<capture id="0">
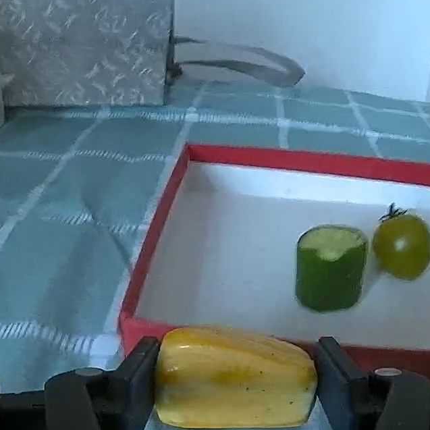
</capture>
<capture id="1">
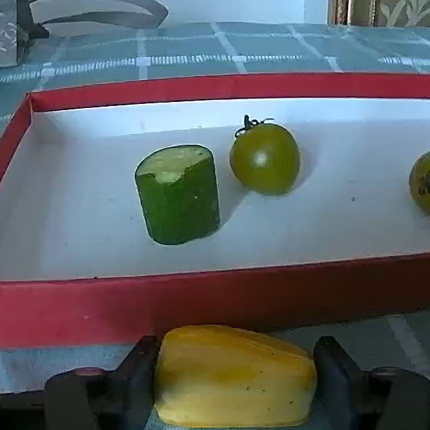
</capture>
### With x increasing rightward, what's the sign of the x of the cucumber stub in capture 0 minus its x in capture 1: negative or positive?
positive

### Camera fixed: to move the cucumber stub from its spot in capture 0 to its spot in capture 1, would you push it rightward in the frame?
no

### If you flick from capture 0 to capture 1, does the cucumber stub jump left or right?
left

